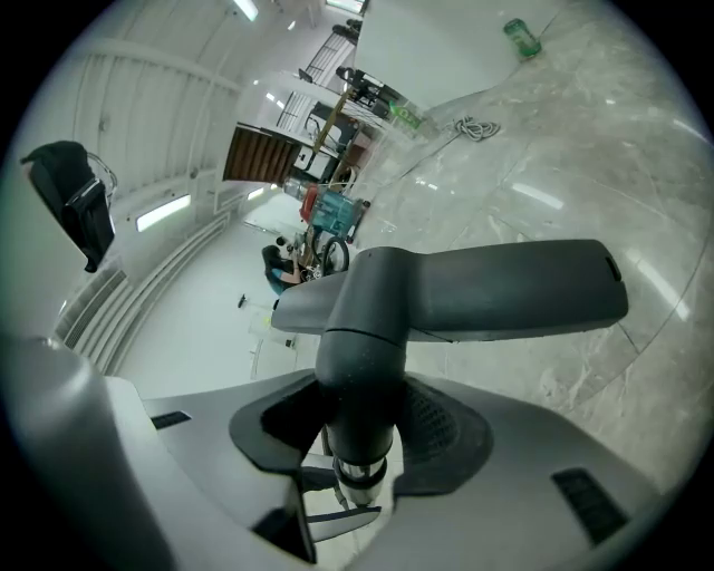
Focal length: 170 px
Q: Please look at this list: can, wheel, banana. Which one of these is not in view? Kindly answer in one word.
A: Banana
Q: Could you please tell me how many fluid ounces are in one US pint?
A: 16 fluid ounces
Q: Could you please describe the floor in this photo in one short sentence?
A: The floor is shiny, pale grey and marble-like.
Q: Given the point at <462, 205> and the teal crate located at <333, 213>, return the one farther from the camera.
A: teal crate located at <333, 213>
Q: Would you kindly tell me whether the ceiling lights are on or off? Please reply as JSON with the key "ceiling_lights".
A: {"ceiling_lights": "on"}
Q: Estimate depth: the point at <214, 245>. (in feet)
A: 9.7
